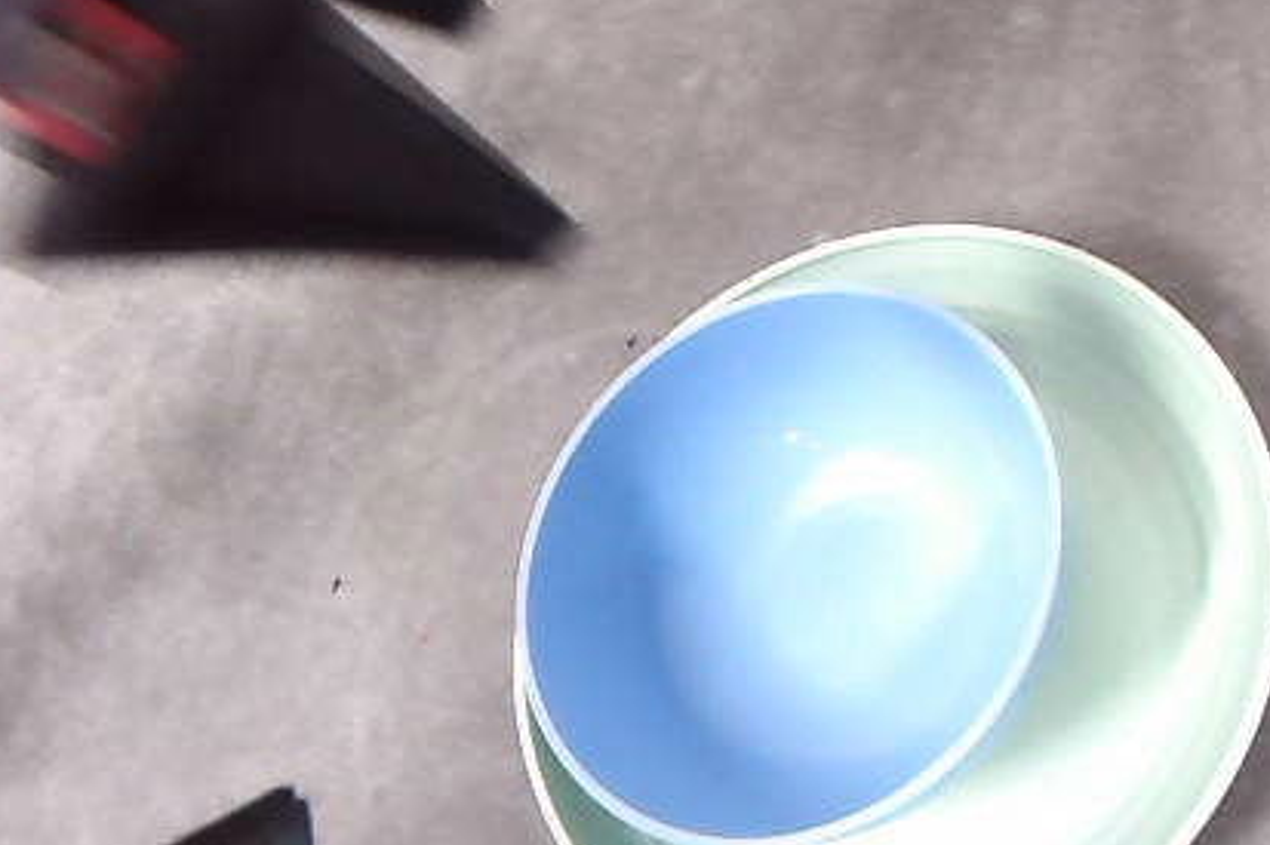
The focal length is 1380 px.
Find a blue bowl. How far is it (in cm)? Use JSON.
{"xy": [785, 591], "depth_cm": 37.0}
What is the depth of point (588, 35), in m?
0.490
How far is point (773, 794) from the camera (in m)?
0.323
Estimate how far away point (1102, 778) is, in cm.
32.1
